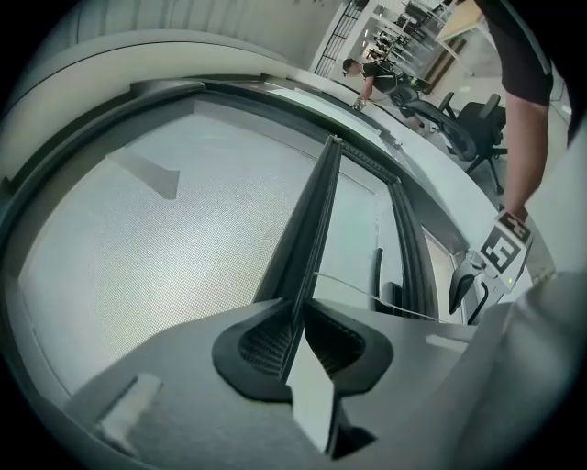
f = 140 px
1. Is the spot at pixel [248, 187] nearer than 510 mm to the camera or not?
Yes.
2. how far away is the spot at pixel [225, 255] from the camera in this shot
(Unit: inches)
6.6 in.
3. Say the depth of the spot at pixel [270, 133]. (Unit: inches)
14.7 in.
